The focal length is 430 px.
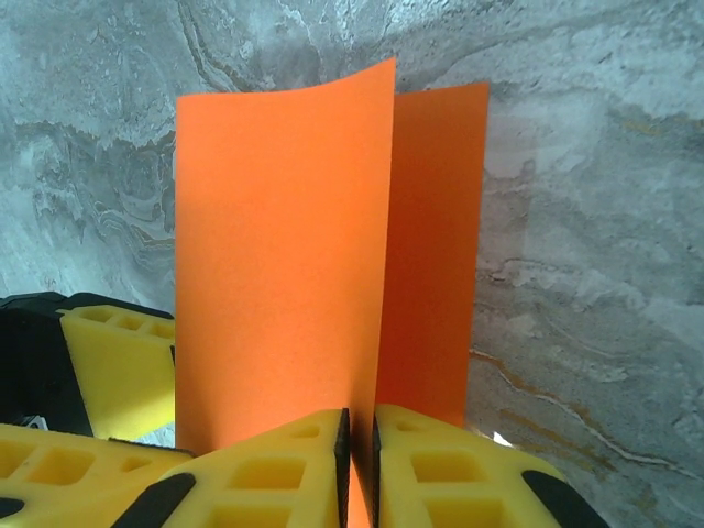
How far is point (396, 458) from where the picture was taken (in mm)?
68

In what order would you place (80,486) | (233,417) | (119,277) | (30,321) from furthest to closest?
(119,277) → (30,321) → (233,417) → (80,486)

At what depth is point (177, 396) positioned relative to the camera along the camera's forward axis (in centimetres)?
13.5

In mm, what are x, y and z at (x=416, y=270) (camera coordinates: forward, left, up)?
(102, -15, -1)

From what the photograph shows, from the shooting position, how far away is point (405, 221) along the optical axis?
10.2cm

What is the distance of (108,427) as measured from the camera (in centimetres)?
16.0

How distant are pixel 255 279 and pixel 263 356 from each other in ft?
0.07

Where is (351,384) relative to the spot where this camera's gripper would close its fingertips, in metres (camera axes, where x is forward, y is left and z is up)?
(0.004, 0.002, 0.008)

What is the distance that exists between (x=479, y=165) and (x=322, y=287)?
0.04 m

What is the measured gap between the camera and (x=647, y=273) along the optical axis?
7.4 cm

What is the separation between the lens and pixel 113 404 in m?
0.16

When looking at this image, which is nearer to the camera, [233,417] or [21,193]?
[233,417]

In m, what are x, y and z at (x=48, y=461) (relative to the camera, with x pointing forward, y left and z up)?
(0.095, 0.068, -0.044)

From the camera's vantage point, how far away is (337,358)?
3.99 inches

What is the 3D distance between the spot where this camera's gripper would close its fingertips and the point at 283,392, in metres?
0.03

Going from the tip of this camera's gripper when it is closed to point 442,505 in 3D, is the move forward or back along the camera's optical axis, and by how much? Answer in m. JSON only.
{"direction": "back", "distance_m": 0.036}

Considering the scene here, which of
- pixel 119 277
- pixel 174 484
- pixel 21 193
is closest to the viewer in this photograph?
pixel 174 484

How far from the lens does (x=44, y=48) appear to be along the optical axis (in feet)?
0.85

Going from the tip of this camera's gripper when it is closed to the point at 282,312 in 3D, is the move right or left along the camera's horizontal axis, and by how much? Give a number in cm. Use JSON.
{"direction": "left", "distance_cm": 2.0}

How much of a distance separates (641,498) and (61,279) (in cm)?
33.6

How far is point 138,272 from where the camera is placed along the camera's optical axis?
21.0 cm

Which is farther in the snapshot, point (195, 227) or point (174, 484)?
point (195, 227)

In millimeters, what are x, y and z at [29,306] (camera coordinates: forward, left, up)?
(147, 112, -14)

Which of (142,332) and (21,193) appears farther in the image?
(21,193)

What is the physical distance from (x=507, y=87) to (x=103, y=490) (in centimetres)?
11.9

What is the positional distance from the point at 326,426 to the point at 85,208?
0.770 feet

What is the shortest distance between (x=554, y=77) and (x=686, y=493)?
0.254 feet
